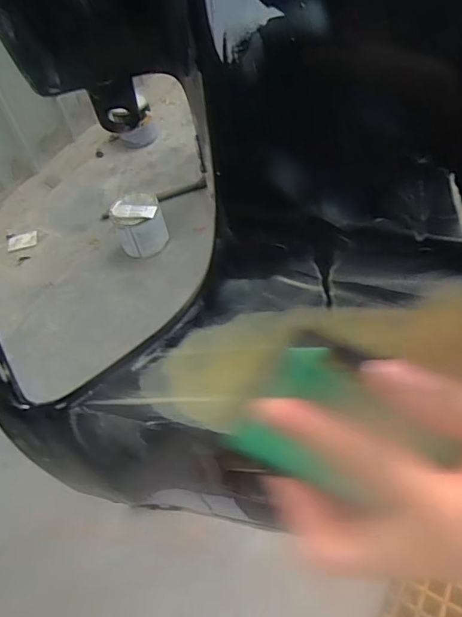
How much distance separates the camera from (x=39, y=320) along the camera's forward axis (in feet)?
4.606

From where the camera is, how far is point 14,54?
24.1 cm

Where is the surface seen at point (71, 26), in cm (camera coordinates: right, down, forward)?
(-8.0, -14.2, 23.6)

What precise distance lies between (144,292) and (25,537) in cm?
73.9

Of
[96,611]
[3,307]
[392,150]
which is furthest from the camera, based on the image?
[3,307]

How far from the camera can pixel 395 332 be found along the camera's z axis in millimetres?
223

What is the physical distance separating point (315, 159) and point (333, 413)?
0.110 m

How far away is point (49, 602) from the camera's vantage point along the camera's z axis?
94.6 cm

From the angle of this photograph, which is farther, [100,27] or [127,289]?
[127,289]

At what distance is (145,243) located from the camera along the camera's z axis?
158.9 centimetres

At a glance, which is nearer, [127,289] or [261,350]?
[261,350]

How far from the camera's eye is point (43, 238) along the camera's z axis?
1.782 metres

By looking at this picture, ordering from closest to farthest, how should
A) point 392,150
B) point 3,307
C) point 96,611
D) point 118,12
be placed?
point 392,150 < point 118,12 < point 96,611 < point 3,307

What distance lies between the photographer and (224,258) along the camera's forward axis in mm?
216

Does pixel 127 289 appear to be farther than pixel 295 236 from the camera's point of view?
Yes

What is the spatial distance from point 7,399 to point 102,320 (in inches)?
45.26

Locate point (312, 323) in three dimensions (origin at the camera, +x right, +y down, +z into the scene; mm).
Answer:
(39, 7, 225)

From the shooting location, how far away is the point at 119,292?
1.483 metres

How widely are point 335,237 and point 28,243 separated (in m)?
1.772

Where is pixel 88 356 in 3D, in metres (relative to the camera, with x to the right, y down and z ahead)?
(-0.402, 0.134, 1.319)

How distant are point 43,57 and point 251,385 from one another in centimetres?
20.2

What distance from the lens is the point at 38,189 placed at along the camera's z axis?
6.518 feet
